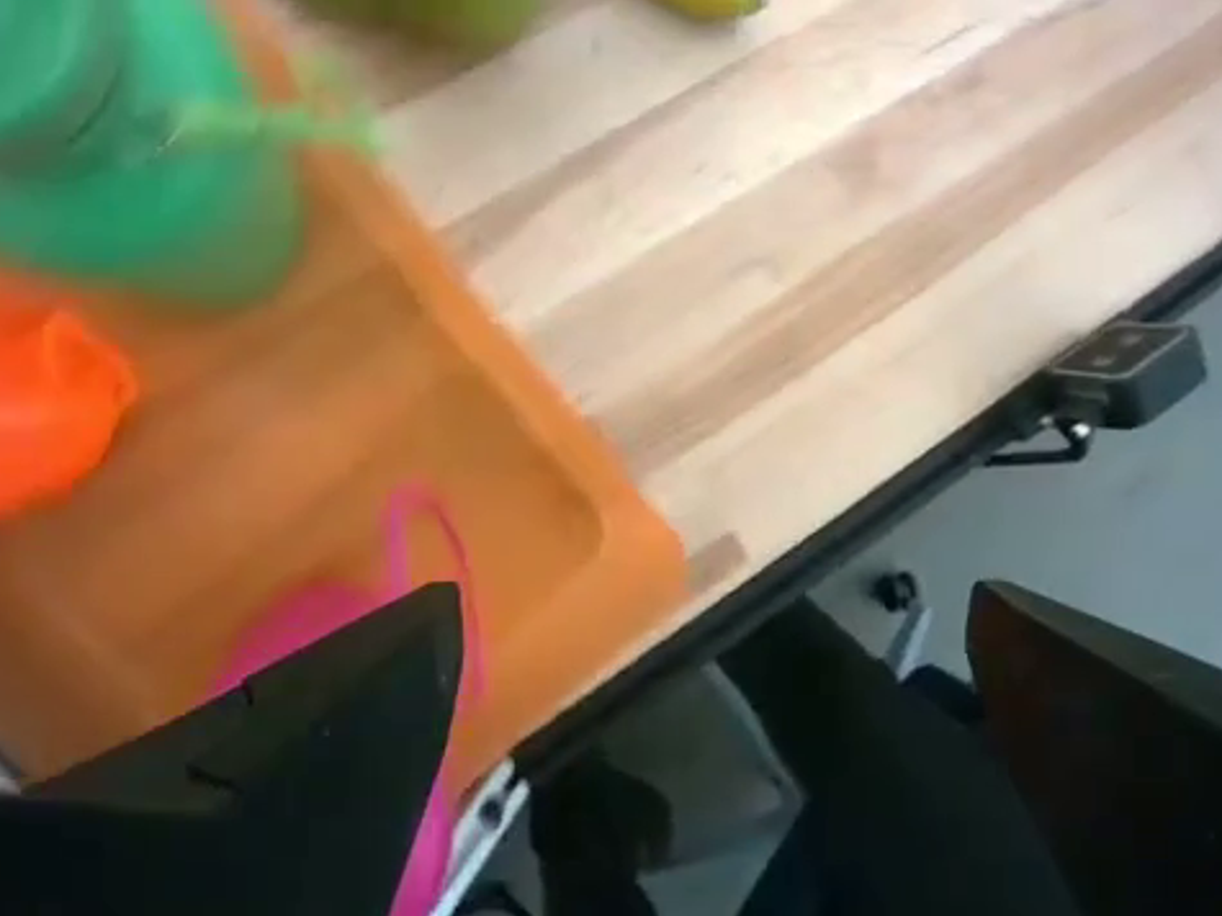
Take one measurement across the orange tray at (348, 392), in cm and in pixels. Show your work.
Physical size: about 22.1 cm
Edges: (17, 762), (515, 347)
Apparent size = sqrt((515 - 17)^2 + (762 - 347)^2) = 648 px
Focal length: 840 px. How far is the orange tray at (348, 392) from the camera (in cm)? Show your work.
Distance from the camera = focal length * physical size / apparent size = 840 * 22.1 / 648 = 28.6 cm
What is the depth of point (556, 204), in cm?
32.2
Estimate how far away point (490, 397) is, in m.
0.32
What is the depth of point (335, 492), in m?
0.31
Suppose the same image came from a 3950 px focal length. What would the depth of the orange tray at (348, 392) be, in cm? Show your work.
Distance from the camera = focal length * physical size / apparent size = 3950 * 22.1 / 648 = 134.7 cm
